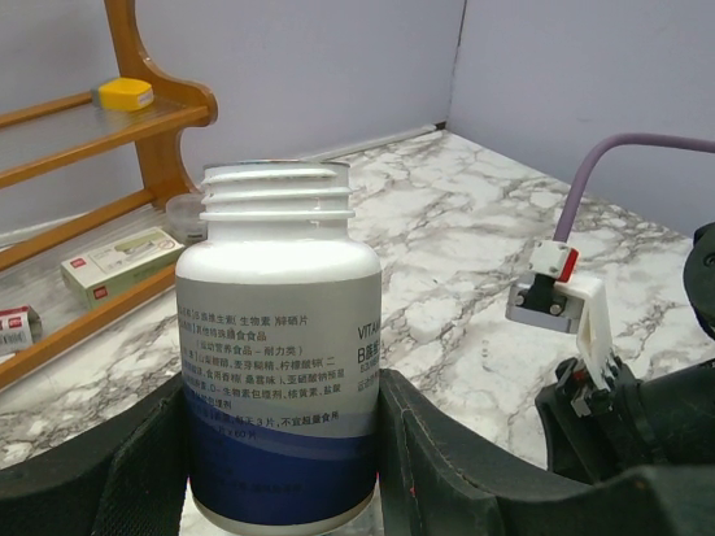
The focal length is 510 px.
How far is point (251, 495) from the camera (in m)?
0.114
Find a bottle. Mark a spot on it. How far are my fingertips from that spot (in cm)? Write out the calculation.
Where the fingertips would meet: pixel (286, 381), depth ~ 14.9 cm
Bottle: pixel (278, 295), depth ~ 10.4 cm
Forward = object depth - fingertip depth = 10.4 - 14.9 = -4.5 cm
Right of the fingertips ~ 0.1 cm
Down from the fingertips ~ -2.3 cm
Straight-line distance = sqrt(forward**2 + right**2 + down**2) = sqrt((-4.5)**2 + 0.1**2 + (-2.3)**2) = 5.1 cm
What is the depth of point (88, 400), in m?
0.427
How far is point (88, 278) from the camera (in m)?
0.492
